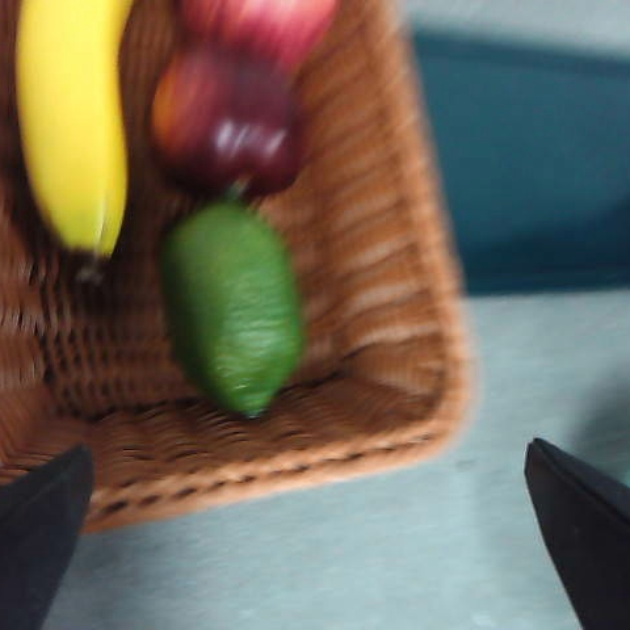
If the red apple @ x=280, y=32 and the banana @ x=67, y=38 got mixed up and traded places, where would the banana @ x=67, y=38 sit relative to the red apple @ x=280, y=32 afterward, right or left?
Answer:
right
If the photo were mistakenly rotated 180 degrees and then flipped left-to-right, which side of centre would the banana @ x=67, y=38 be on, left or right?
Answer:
left
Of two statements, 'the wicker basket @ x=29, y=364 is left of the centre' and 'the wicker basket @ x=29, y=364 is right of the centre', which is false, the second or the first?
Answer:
the second
